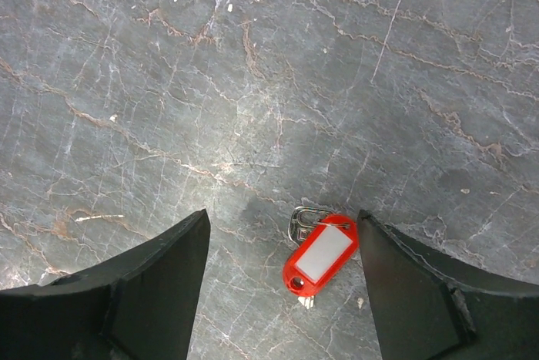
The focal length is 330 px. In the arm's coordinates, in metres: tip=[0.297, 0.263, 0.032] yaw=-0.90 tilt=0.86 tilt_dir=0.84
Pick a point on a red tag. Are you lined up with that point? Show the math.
Red tag: at (327, 248)
Where the gripper would land if lowered vertically: (291, 210)
Gap right in the image ≈ 0.020 m
Gap up in the image ≈ -0.017 m
Image right, in the arm's axes = (cos(yaw), sin(yaw)) = (cos(-0.90), sin(-0.90)) = (0.622, -0.783)
Image up, in the arm's axes = (-sin(yaw), cos(yaw)) = (0.783, 0.622)
Move = gap right · image right + gap up · image up = 0.020 · (0.622, -0.783) + (-0.017) · (0.783, 0.622) = (-0.001, -0.026) m
New position = tip + move = (0.297, 0.263) + (-0.001, -0.026) = (0.296, 0.237) m
Distance to move = √((-0.001)² + (-0.026)²) = 0.026 m
Lined up (within 0.02 m)? 0.026 ≥ 0.02, so no
